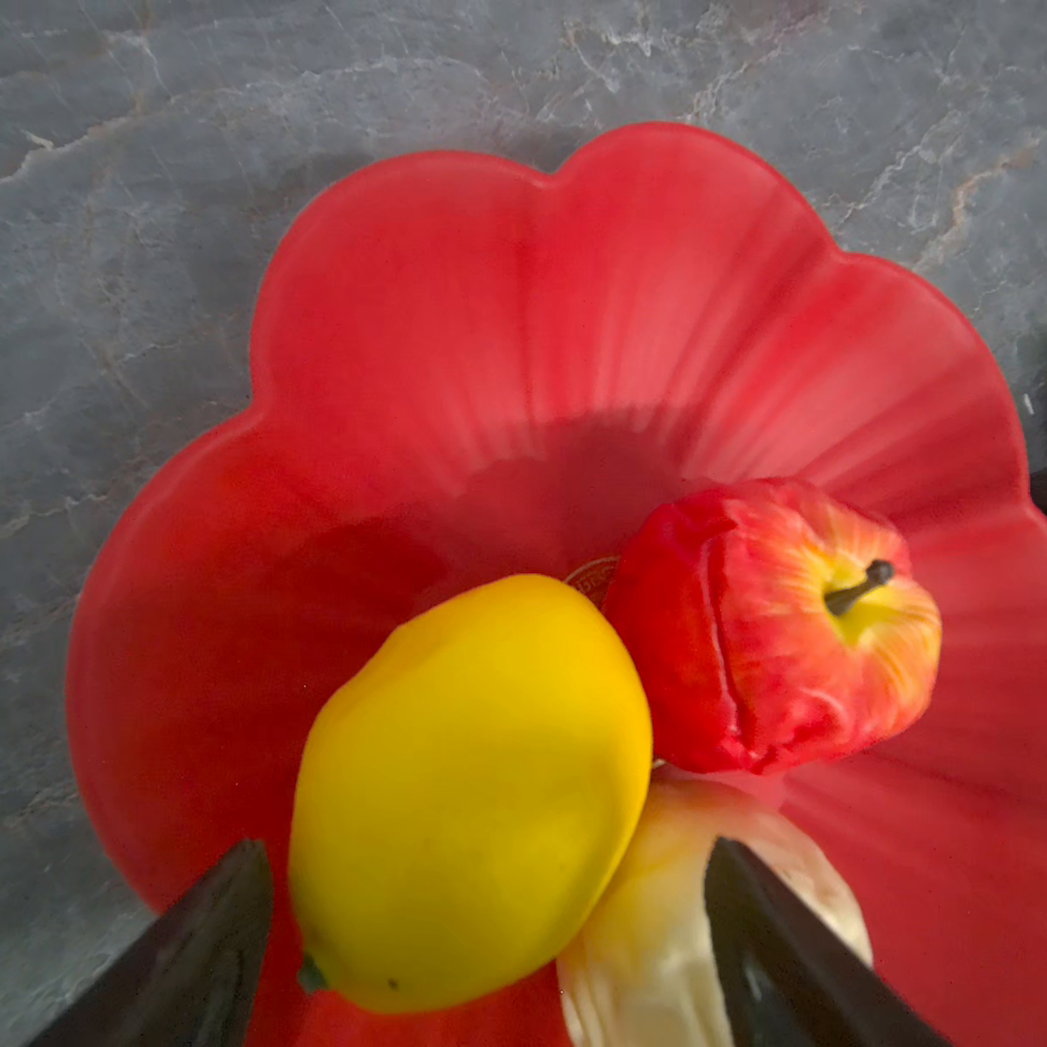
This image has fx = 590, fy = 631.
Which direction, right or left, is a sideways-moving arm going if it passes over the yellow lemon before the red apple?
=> right
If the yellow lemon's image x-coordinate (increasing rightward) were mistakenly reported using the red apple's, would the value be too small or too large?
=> too large
